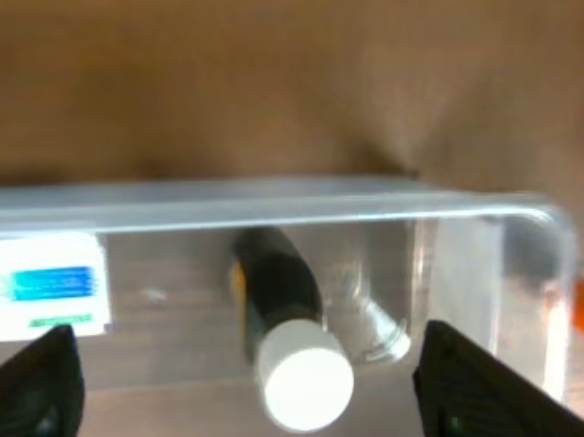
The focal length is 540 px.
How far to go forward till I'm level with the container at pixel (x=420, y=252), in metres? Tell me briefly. Around 0.179 m forward.
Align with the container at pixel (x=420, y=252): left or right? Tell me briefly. The container at pixel (x=420, y=252)? right.
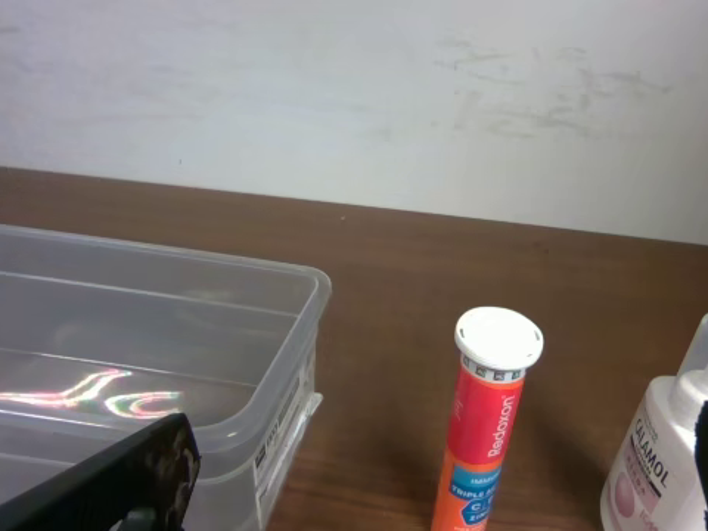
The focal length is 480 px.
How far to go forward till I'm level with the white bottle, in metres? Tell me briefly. Around 0.084 m forward.
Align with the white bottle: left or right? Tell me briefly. The white bottle? right.
